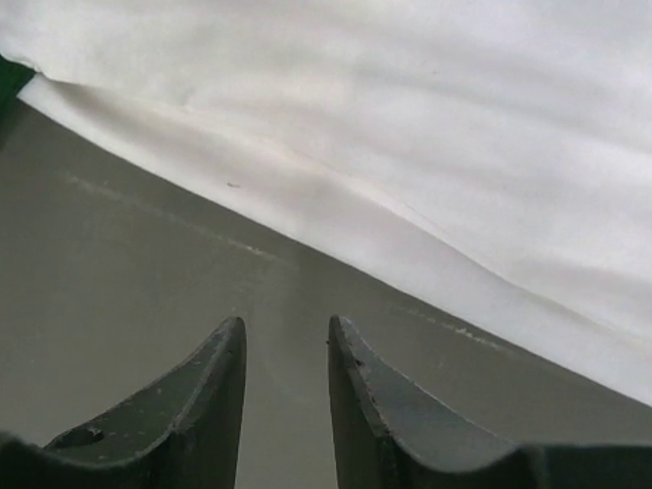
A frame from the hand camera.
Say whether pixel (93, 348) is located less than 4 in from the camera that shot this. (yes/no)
no

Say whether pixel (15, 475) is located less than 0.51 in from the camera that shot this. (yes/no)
no

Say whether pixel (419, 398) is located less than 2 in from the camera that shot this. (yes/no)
no

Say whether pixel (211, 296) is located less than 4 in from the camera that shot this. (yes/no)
no

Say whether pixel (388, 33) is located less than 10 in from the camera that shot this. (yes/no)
yes

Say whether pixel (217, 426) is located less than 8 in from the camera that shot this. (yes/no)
yes

